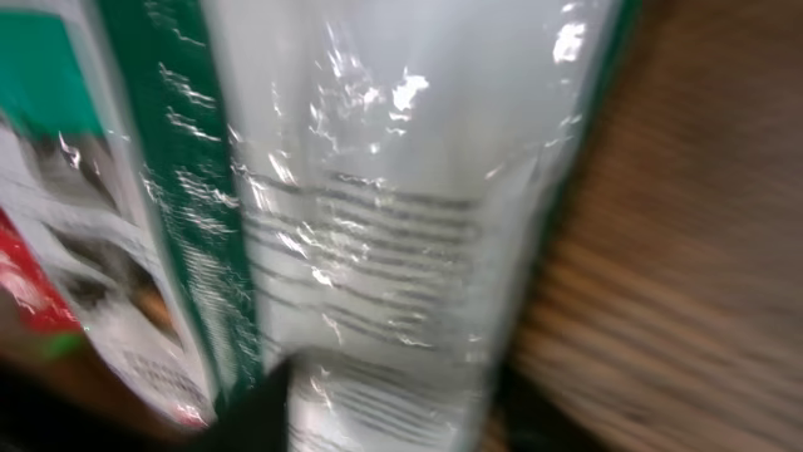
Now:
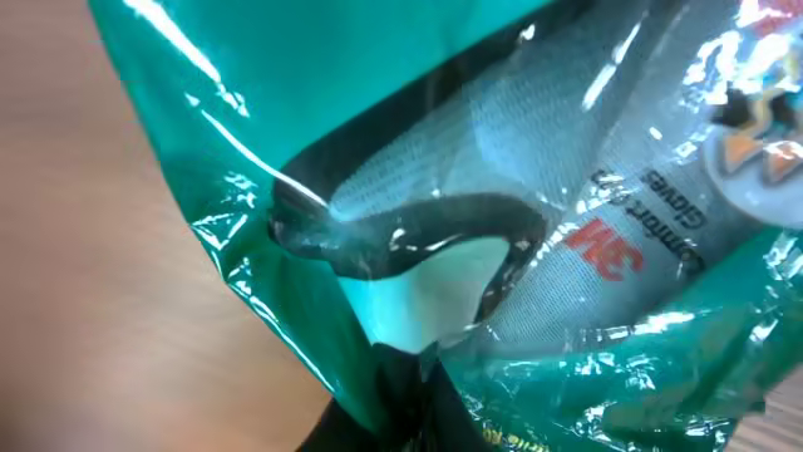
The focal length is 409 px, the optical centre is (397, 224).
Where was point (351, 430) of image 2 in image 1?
on the gripper
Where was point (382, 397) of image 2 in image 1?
on the gripper
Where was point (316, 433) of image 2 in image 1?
on the gripper
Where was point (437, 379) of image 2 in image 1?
on the gripper
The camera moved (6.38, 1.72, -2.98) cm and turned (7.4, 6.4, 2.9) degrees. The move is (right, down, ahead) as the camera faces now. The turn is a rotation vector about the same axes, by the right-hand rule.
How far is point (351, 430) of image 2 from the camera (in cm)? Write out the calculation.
Same point in image 1: it moves with the camera, so can't triangulate
Estimated depth ≈ 6.1 cm
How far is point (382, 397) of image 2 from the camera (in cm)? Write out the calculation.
Same point in image 1: it moves with the camera, so can't triangulate
Estimated depth ≈ 7.0 cm
